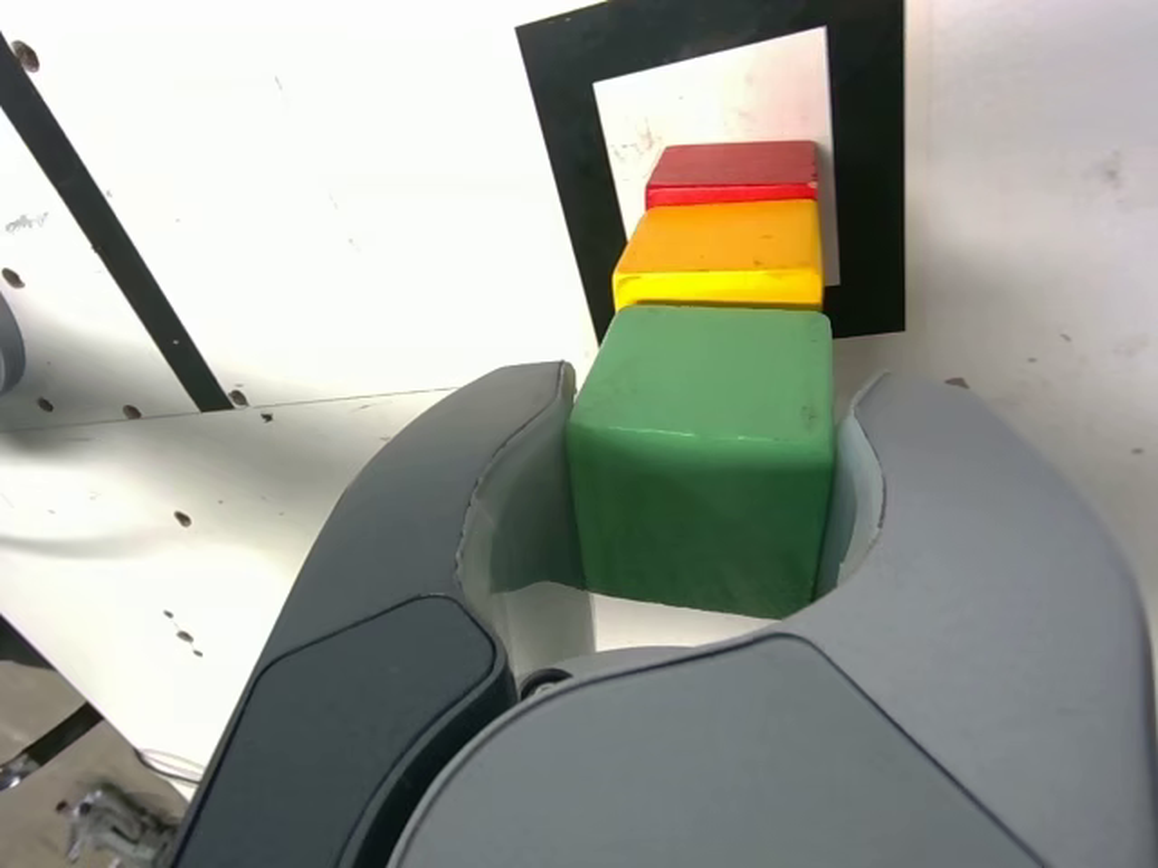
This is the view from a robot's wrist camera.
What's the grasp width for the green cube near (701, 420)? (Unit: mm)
Approx. 38 millimeters

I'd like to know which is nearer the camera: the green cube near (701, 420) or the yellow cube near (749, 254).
The green cube

